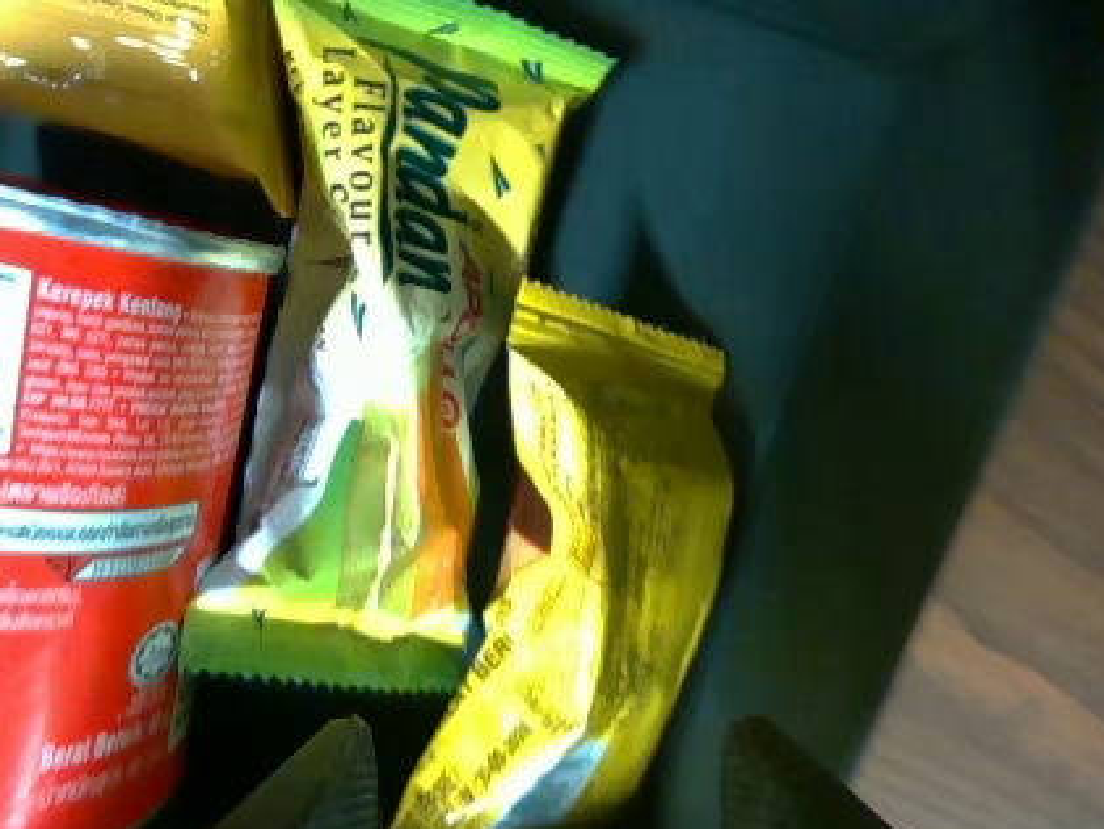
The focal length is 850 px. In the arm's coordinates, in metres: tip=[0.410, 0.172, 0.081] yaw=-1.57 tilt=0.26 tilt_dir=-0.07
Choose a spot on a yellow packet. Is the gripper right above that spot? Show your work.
Yellow packet: at (541, 746)
Going straight down, the gripper lands at: (532, 629)
Offset right in the image ≈ 0.001 m
Offset up in the image ≈ -0.021 m
Image right, in the arm's axes = (cos(yaw), sin(yaw)) = (cos(-1.57), sin(-1.57)) = (0.001, -1.000)
Image up, in the arm's axes = (-sin(yaw), cos(yaw)) = (1.000, 0.001)
Move = offset right × image right + offset up × image up = 0.001 × (0.001, -1.000) + (-0.021) × (1.000, 0.001) = (-0.021, -0.001) m
New position = tip + move = (0.410, 0.172) + (-0.021, -0.001) = (0.389, 0.171) m
Distance to move = √((-0.021)² + (-0.001)²) = 0.021 m
Lined up (within 0.02 m)? 0.021 ≥ 0.02, so no
